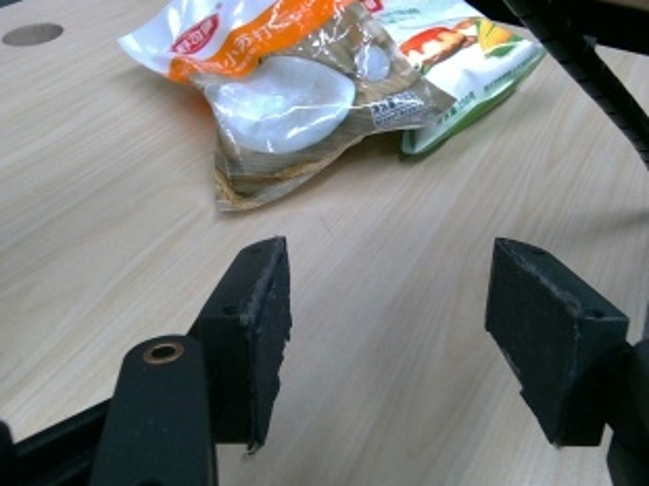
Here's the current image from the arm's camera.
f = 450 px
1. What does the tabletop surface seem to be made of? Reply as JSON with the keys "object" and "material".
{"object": "tabletop", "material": "wood or wood-look laminate"}
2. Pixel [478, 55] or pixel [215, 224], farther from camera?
pixel [478, 55]
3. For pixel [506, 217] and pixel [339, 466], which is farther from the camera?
pixel [506, 217]
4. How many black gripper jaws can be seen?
Two jaws
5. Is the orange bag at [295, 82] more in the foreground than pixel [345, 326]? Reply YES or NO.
NO.
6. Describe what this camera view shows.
The view looks down at a light surface with a wood grain, with shiny food packaging lying near the top. Black gripper parts reach in from the lower left and lower right, with empty surface between them. A dark ribbed cable or tube hangs across the upper right corner.
